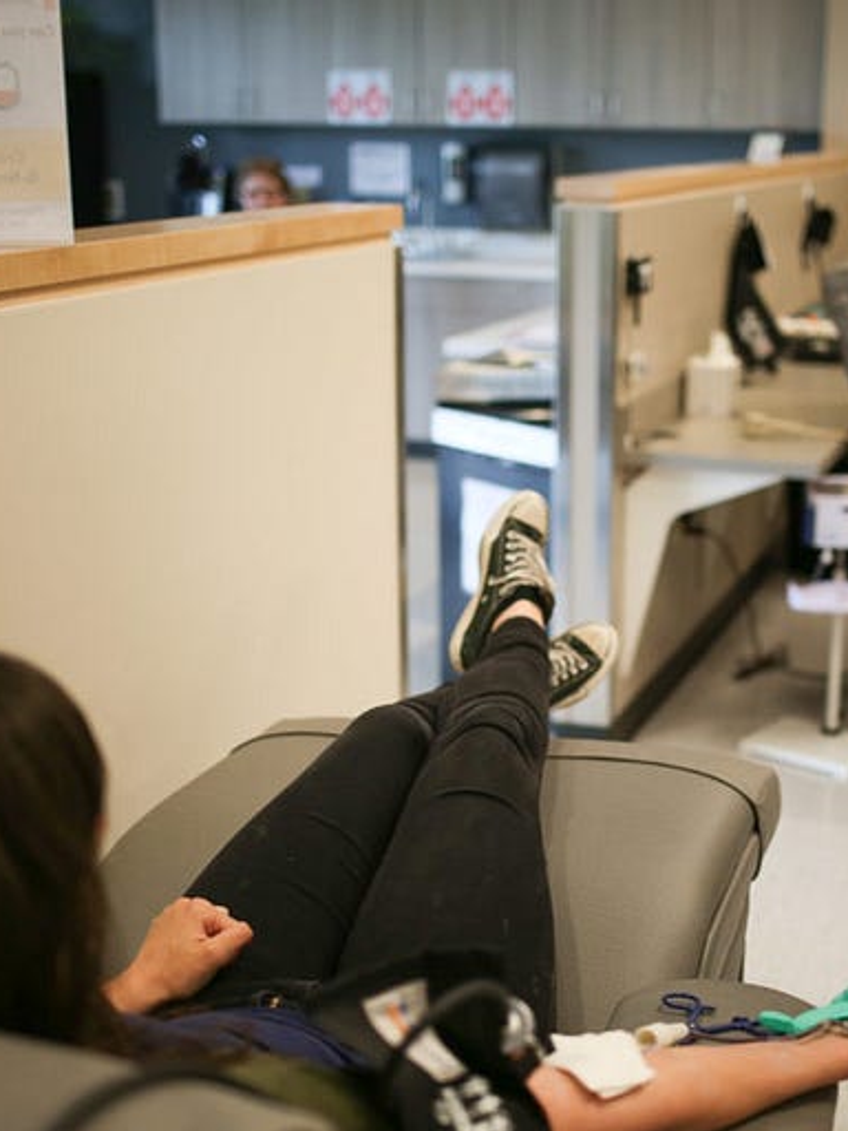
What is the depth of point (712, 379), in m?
3.625
